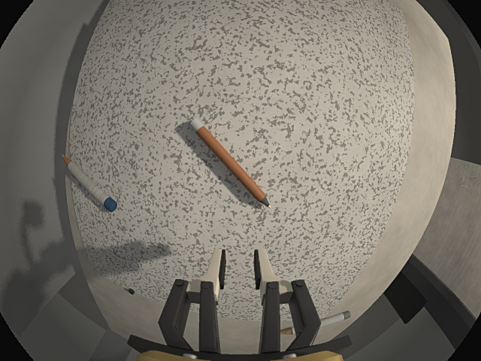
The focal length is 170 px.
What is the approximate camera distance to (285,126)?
0.13 meters

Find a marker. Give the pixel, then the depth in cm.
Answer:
[90, 185], 14.0 cm

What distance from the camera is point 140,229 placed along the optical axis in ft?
0.53

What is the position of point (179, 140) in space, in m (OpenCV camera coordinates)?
(-0.053, -0.035, 0.138)

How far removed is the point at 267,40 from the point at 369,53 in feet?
0.38

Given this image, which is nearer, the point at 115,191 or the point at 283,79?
the point at 283,79

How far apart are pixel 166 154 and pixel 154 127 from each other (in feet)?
0.09

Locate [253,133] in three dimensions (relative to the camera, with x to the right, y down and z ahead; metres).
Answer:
(0.010, -0.039, 0.136)

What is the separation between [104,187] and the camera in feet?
0.50

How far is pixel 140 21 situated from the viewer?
104 mm

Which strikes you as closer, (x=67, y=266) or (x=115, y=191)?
(x=115, y=191)

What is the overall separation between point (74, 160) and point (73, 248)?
58.3cm

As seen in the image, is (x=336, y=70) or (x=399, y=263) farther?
(x=399, y=263)

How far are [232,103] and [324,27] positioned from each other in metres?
0.13

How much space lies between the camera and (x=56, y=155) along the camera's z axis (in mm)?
283

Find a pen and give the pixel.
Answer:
[228, 161]

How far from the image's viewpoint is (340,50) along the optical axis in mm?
112

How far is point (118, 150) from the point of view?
14.1 cm

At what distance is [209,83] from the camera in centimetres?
12.6
